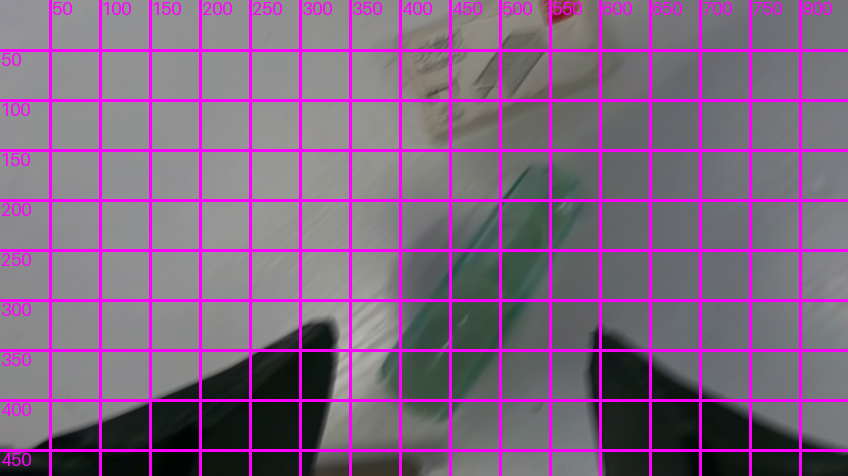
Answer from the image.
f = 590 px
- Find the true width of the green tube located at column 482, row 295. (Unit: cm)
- Probably around 2.5 cm.
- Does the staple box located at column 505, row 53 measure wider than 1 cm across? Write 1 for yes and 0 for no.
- 1
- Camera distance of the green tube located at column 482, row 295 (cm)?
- 17.4 cm or so.
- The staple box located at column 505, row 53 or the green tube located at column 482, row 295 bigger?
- It's the green tube.
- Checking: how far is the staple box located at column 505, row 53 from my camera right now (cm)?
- The staple box located at column 505, row 53 sits about 16.0 cm away.
